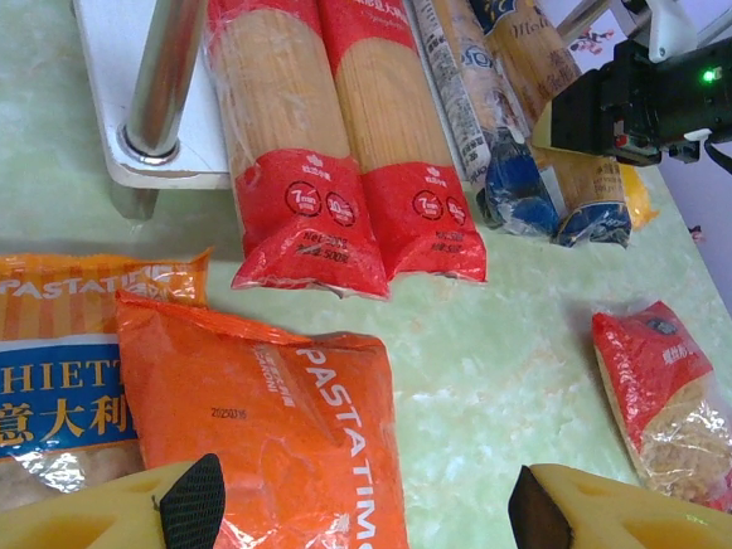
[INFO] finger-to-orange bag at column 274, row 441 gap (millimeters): 135
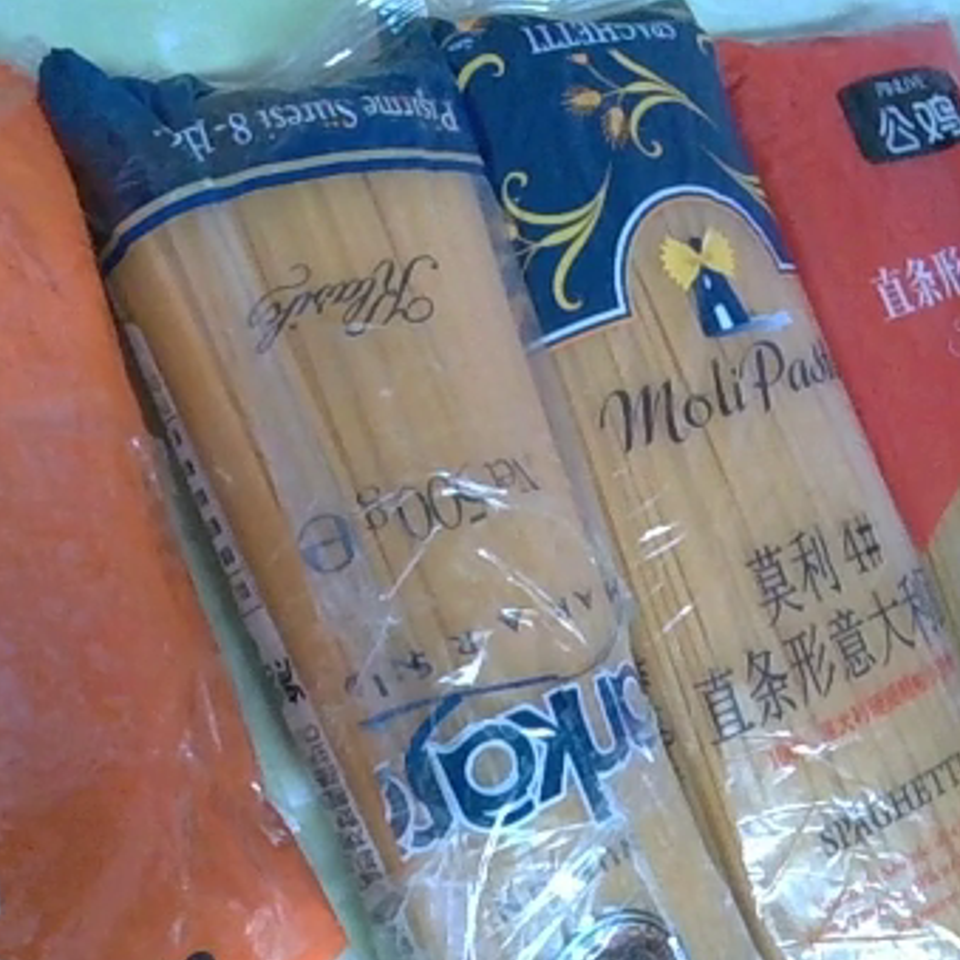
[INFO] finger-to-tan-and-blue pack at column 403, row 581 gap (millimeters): 92
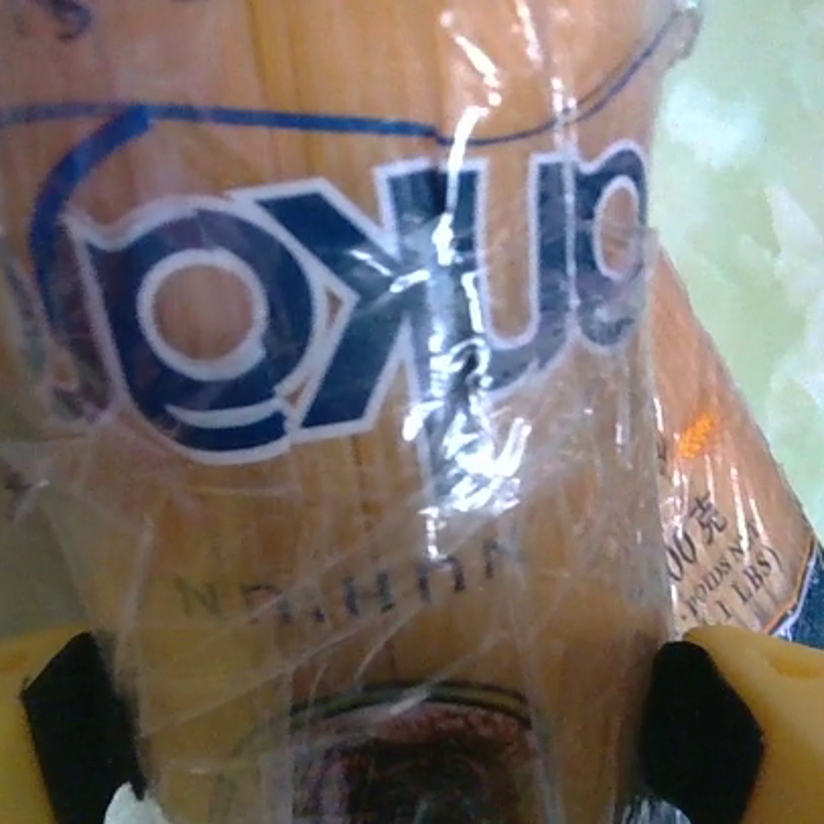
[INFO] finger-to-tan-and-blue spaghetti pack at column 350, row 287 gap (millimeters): 48
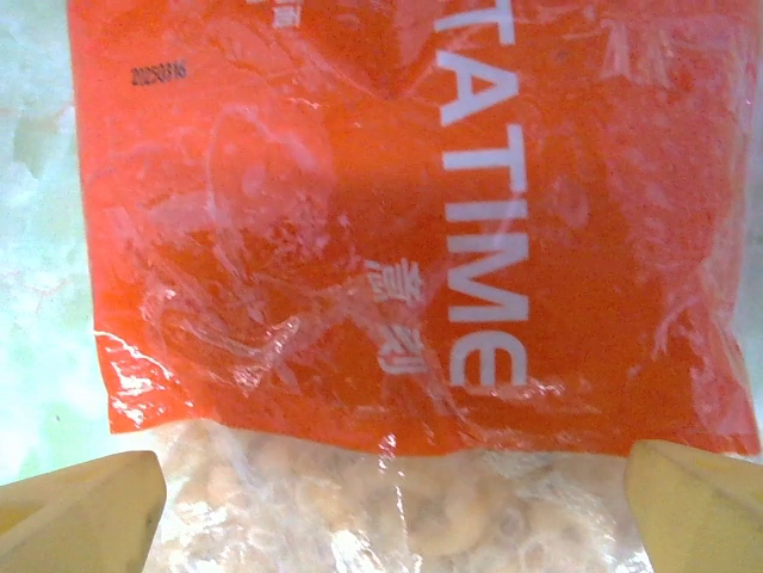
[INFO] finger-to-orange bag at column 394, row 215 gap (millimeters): 51
